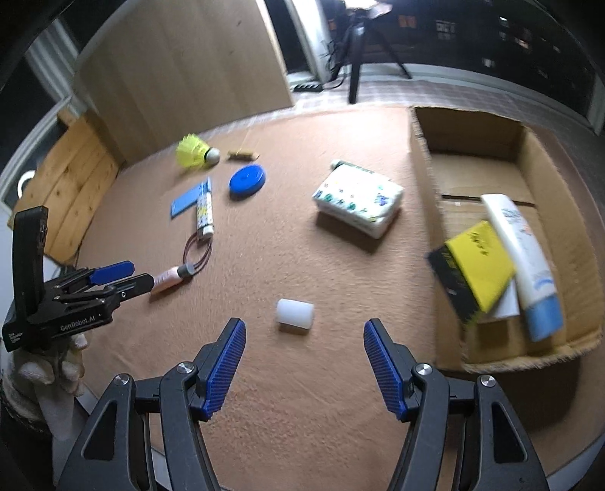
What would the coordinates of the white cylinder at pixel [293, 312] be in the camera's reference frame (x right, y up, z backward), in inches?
[-0.3, -1.7, -7.6]
